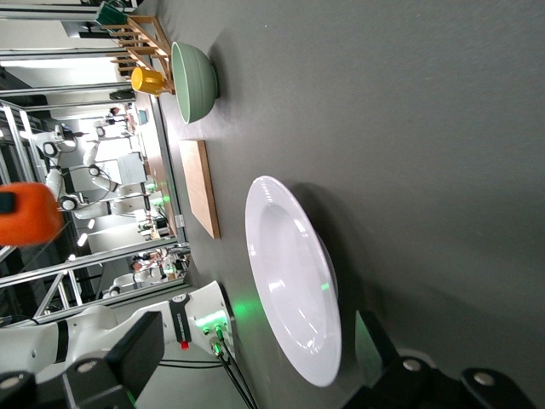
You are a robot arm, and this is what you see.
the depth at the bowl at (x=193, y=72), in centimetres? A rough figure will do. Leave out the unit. 51
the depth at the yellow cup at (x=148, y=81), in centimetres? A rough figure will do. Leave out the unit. 94
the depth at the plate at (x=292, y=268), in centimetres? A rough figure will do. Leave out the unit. 39
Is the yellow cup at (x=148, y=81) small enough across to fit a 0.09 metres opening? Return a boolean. true
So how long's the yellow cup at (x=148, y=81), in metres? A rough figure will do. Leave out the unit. 0.09
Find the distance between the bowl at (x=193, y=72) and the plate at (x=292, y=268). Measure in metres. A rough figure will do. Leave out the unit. 0.34
